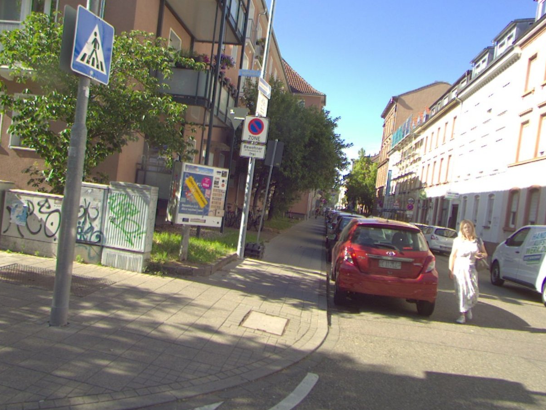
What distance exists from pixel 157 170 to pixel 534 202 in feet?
61.6

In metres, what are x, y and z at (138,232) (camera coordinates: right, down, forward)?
(-2.23, 0.44, 7.26)

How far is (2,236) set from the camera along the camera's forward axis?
298 inches

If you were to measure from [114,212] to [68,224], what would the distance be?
858 millimetres

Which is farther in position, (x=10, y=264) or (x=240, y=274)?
(x=240, y=274)

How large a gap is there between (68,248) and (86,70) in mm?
4117

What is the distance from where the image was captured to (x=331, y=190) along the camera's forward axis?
2381 cm

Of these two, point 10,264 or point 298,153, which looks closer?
point 10,264

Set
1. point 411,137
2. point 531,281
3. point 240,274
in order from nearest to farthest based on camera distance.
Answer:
point 240,274, point 531,281, point 411,137

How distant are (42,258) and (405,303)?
666 cm

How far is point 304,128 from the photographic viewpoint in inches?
810

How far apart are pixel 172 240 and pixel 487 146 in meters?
25.1

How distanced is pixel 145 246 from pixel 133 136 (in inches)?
73.6

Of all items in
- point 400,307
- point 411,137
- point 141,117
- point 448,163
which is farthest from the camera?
point 411,137

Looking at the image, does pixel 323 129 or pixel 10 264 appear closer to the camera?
pixel 10 264

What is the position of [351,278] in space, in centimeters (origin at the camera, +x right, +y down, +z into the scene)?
(128, 118, 750)

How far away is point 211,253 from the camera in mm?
9553

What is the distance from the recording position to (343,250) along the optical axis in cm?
779

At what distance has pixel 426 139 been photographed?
48.9 metres

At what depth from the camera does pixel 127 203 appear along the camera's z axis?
7270 millimetres

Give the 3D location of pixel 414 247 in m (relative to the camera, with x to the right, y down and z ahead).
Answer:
(2.67, 0.77, 8.66)

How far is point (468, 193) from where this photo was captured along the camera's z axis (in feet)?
106

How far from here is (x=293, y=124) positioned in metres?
20.6
